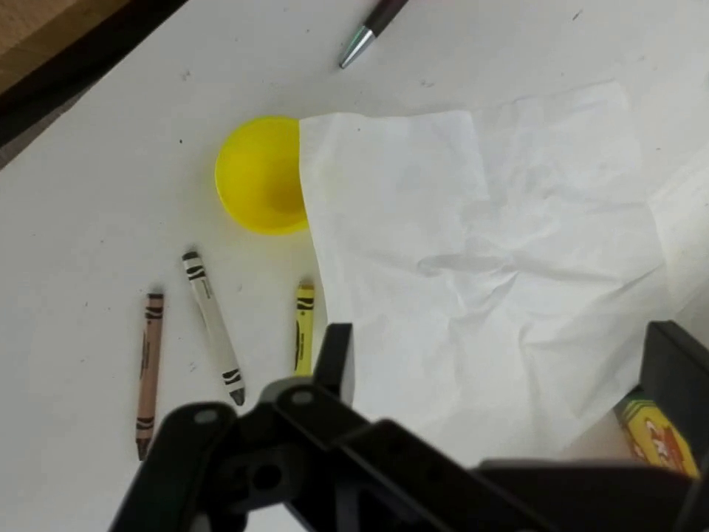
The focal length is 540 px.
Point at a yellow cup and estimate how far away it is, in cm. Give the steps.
Pixel: (258, 177)
Edges: (254, 119), (263, 234)
Size in pixels = √((263 − 254)² + (234 − 119)²) = 115 px
Physical size ≈ 5.8 cm
Distance = focal length × physical size / size in pixels = 540 × 5.8 / 115 = 27.2 cm
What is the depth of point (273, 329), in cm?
30.3
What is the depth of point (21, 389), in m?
0.306
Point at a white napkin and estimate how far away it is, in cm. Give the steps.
Pixel: (484, 222)
Edges: (324, 298), (662, 258)
Size in pixels = √((662 − 324)² + (298 − 258)²) = 340 px
Physical size ≈ 18.7 cm
Distance = focal length × physical size / size in pixels = 540 × 18.7 / 340 = 29.7 cm
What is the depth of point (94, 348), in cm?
30.5
